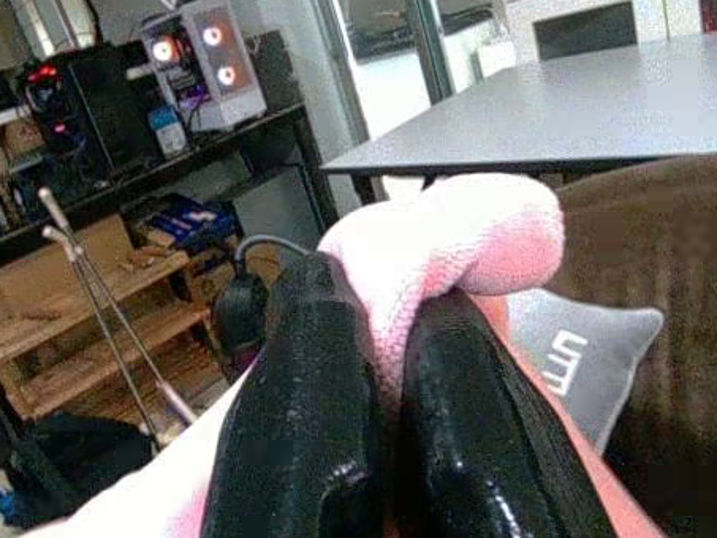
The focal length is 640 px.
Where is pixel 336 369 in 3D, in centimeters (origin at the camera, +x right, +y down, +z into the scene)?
(-0.2, 1.0, 6.6)

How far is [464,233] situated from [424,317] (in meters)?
0.015

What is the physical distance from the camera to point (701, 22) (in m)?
1.238

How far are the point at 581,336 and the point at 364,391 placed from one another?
0.524m

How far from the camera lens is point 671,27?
127.5 centimetres

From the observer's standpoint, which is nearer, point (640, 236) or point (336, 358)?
point (336, 358)

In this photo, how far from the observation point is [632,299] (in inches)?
26.94

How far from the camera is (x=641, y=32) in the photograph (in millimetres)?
1313

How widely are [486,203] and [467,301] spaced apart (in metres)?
0.016

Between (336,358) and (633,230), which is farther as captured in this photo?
(633,230)

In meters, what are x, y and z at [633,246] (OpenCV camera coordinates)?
(0.288, -0.024, 0.691)

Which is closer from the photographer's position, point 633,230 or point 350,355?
point 350,355

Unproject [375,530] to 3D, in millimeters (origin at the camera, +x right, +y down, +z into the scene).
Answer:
(2, 24, 62)

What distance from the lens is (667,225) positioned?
2.216 ft

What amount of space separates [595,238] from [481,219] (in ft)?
2.212

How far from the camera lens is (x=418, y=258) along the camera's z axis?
0.265 feet

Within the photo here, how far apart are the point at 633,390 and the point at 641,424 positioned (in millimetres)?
37

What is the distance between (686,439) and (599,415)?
0.561 feet

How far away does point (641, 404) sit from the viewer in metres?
0.683

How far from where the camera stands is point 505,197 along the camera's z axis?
0.302ft

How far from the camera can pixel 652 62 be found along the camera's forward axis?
116.5 cm
